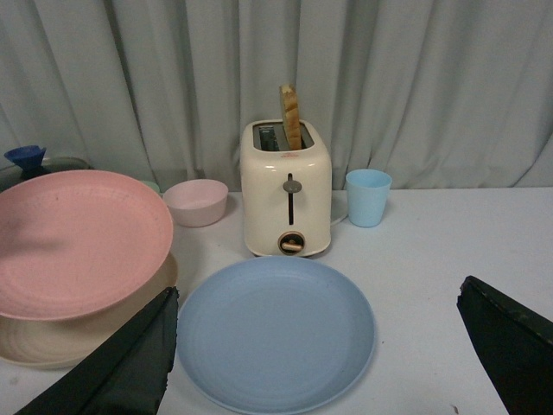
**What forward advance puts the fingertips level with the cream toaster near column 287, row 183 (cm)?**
~32.7 cm

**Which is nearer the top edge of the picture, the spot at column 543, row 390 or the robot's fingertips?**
the robot's fingertips

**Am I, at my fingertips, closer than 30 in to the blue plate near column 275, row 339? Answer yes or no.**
yes

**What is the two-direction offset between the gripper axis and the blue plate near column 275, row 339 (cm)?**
1.1 cm left, then 25.7 cm down

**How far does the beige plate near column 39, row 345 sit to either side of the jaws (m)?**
0.286 m left

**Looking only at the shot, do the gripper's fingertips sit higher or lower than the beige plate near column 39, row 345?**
higher

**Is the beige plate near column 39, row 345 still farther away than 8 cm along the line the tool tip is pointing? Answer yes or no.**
yes

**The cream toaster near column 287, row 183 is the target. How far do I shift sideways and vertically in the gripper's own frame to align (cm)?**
0.4 cm right, then 12.1 cm down

